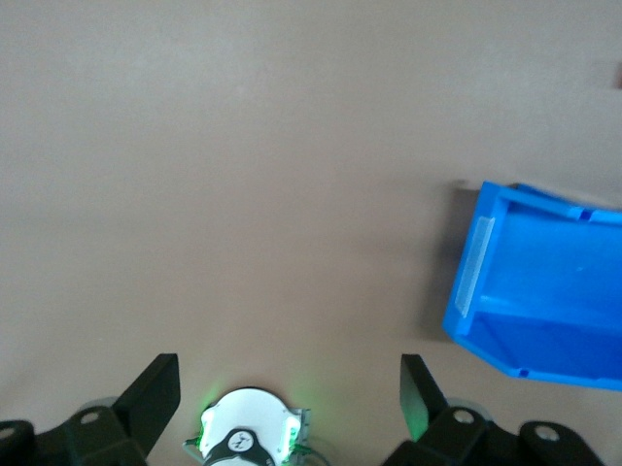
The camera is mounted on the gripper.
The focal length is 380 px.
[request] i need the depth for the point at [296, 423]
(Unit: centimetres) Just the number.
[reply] 69.1
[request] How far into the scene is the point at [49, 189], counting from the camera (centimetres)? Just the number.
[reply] 59.1
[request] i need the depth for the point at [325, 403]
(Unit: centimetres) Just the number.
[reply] 68.6
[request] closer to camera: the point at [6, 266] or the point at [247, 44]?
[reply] point at [247, 44]
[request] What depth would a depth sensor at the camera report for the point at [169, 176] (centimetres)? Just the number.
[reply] 57.7
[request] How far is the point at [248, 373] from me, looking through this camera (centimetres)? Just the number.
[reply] 67.5
